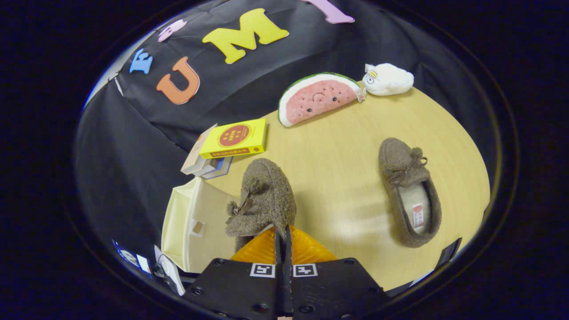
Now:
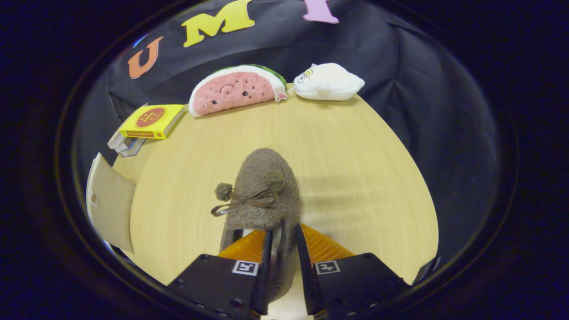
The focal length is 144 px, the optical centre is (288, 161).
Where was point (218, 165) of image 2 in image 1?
[354, 158]
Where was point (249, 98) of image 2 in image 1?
[338, 102]
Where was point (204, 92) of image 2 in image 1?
[297, 102]
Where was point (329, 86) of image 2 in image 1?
[396, 83]
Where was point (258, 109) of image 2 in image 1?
[346, 110]
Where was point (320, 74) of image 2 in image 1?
[384, 75]
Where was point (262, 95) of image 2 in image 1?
[348, 98]
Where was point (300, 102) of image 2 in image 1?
[375, 99]
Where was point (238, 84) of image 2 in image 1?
[327, 91]
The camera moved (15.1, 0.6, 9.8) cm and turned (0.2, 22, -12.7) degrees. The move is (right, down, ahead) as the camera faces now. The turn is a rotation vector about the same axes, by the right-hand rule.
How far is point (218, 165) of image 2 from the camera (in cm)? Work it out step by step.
Match in image 1: (354, 158)
Lens distortion: too large to triangulate
Estimated depth ≈ 24.0 cm
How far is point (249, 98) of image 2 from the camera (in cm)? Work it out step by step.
Match in image 1: (338, 102)
Lens distortion: too large to triangulate
Estimated depth ≈ 34.6 cm
